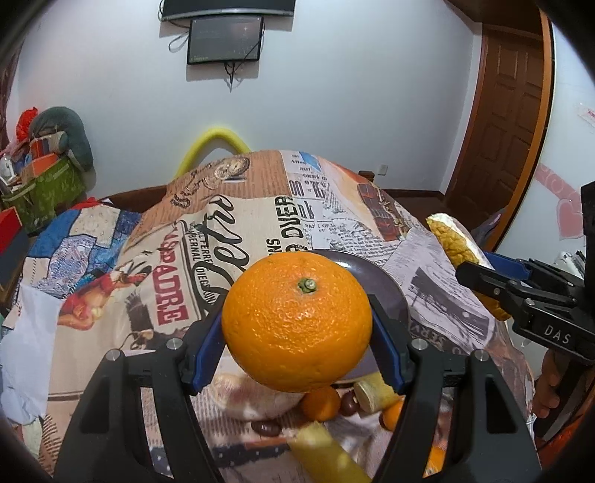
the newspaper-print cloth located at 223,230 to the dark plate located at 376,282 dist	26.0 cm
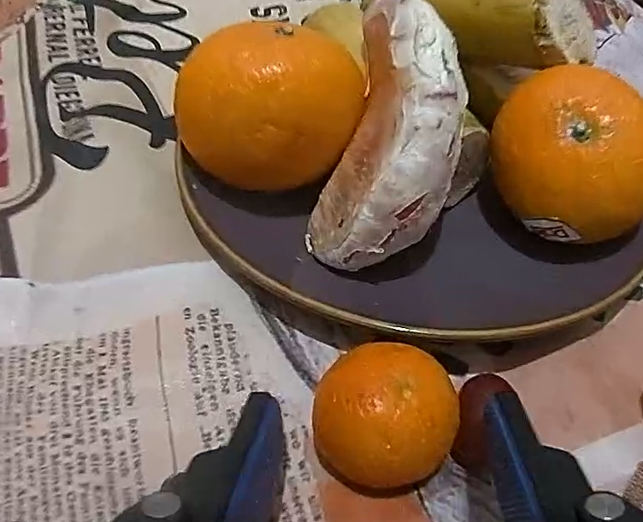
the newspaper-print cloth located at 1,363 to the banana located at 471,13 dist	20.1 cm
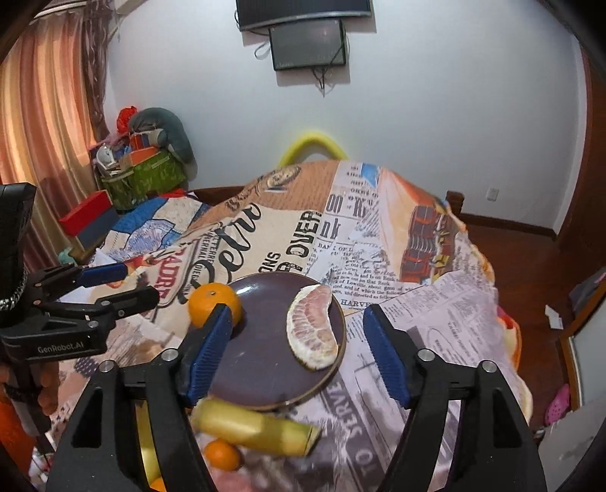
the peeled pomelo wedge located at 312,333 to the surface at 411,261 dist	21.7 cm
